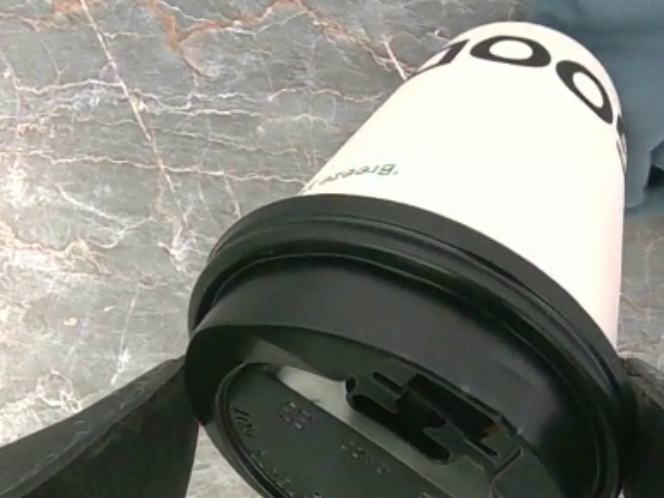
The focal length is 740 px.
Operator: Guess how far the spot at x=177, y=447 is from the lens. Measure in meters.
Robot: 0.133
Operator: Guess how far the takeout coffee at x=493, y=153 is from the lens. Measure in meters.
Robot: 0.133
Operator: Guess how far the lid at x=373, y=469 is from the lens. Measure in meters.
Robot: 0.125
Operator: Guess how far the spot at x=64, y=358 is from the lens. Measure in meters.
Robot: 0.236
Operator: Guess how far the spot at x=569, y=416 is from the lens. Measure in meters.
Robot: 0.108
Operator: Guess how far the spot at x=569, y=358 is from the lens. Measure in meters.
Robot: 0.106
